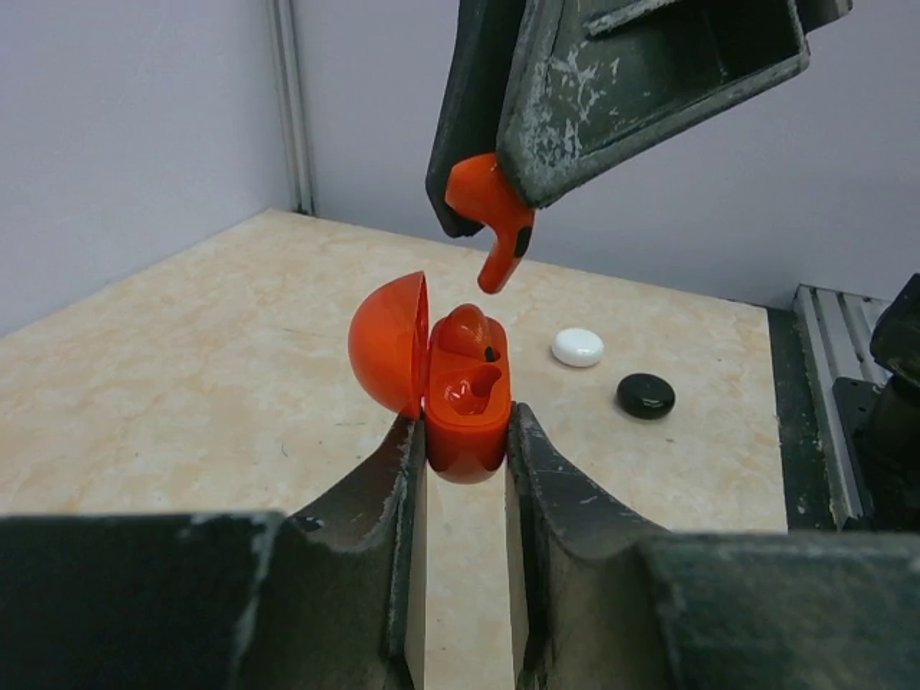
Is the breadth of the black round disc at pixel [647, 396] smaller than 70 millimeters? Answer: Yep.
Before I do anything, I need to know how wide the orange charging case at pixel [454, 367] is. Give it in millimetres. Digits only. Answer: 46
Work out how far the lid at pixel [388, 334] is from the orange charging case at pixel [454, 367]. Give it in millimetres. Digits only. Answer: 22
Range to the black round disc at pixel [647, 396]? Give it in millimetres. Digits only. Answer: 474
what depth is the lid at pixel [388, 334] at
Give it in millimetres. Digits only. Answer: 124
